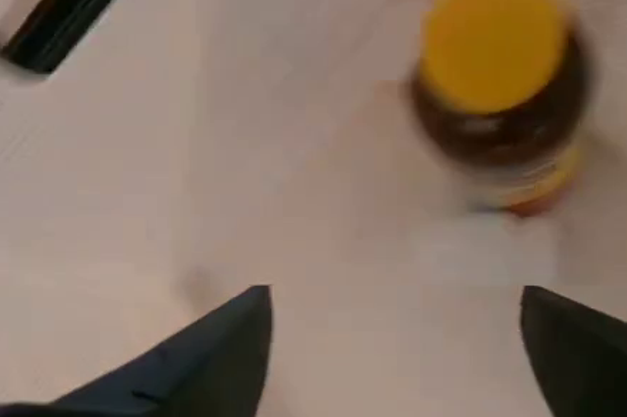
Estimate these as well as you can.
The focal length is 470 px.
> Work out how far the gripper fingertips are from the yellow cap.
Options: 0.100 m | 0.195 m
0.100 m
